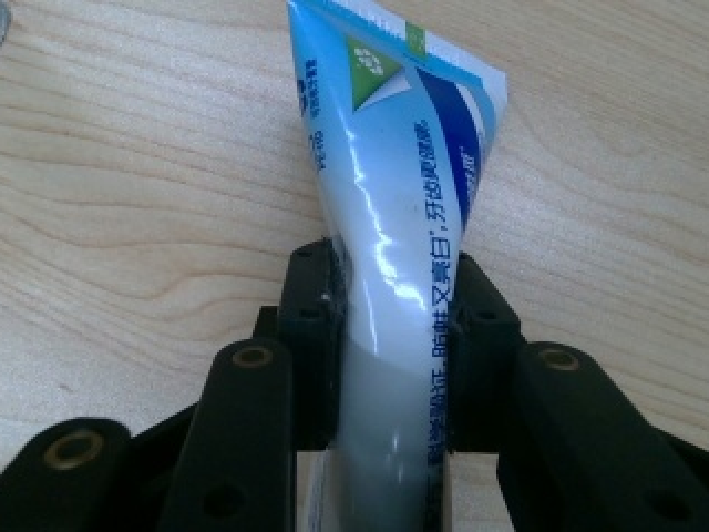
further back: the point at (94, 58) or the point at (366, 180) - The point at (94, 58)
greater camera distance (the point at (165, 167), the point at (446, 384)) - The point at (165, 167)
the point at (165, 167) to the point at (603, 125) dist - 0.113 meters
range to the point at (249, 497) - 0.048 meters
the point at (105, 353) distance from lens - 0.111 meters
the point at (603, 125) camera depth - 0.128 meters
